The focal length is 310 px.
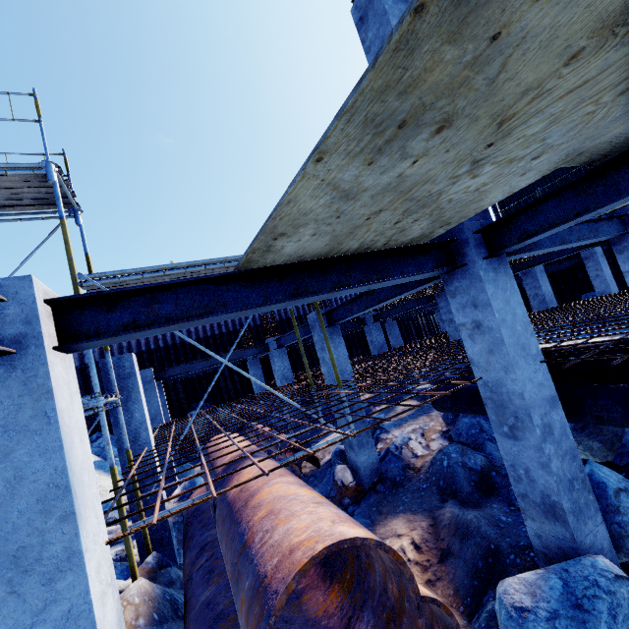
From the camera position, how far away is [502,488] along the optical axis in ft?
20.1

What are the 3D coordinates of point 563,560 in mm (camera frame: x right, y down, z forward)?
(3002, 2966, 3789)

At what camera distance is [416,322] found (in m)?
28.8

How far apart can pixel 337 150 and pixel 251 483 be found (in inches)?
156

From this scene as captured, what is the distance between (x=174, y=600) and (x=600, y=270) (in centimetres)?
1967

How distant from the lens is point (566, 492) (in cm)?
372

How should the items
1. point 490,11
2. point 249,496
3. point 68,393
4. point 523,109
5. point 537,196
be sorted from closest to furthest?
point 490,11 → point 523,109 → point 68,393 → point 249,496 → point 537,196

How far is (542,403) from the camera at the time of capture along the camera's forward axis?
3895 mm

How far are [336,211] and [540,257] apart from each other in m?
8.24

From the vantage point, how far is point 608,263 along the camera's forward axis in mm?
16547

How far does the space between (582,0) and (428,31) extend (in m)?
0.58

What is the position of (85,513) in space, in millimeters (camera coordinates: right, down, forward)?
(-1575, 1366, 2158)

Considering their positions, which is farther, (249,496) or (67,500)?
(249,496)

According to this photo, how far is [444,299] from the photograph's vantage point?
426 inches

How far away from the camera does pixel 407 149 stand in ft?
5.63

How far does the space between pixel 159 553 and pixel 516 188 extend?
8246 mm

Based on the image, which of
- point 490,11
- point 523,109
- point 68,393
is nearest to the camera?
point 490,11

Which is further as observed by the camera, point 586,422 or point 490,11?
point 586,422

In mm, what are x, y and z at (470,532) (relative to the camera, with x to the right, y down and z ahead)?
(2620, 3661, 5289)

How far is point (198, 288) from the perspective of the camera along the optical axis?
288cm

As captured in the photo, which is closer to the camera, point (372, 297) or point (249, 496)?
point (249, 496)

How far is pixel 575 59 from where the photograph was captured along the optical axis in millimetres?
1385

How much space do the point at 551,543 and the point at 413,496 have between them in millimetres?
3560
